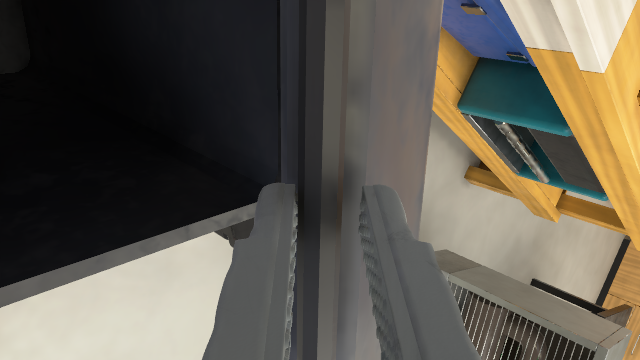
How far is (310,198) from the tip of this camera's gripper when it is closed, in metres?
0.014

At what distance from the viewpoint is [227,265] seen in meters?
1.677

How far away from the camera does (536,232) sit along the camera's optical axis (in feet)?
11.626

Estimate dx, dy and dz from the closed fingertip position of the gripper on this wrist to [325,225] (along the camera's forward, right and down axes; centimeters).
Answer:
(-1.0, -0.1, 0.5)

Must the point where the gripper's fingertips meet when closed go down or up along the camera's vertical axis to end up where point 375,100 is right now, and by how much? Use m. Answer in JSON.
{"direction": "up", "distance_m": 0.037}

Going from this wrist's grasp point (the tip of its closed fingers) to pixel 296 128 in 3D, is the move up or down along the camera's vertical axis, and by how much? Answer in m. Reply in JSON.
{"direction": "up", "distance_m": 0.027}

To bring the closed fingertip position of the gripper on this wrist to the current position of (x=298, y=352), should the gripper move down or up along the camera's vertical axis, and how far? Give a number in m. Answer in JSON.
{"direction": "down", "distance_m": 0.052}

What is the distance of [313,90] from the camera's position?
0.143m

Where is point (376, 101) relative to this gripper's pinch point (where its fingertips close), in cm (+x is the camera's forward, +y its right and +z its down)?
(1.4, 1.7, -3.7)

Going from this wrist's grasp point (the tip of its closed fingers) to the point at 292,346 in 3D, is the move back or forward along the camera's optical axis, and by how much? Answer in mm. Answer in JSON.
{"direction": "forward", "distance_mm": 45}

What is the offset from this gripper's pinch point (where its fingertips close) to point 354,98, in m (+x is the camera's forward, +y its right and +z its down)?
(0.005, 0.009, -0.036)

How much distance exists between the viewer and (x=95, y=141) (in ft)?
2.544

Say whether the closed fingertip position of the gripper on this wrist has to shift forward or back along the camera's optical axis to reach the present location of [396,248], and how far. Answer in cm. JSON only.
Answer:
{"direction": "back", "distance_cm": 4.2}

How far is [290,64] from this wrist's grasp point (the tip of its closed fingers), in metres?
0.049

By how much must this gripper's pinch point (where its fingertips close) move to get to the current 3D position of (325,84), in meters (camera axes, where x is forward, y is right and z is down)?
(-0.026, -0.001, -0.035)

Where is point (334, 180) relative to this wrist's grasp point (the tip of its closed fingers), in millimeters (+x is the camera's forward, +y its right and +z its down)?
(-14, 2, -9)

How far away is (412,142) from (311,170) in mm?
93

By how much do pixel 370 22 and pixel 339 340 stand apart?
0.408 ft

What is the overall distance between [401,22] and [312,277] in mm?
97

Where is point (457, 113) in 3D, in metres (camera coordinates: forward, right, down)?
(1.508, 0.401, -0.194)
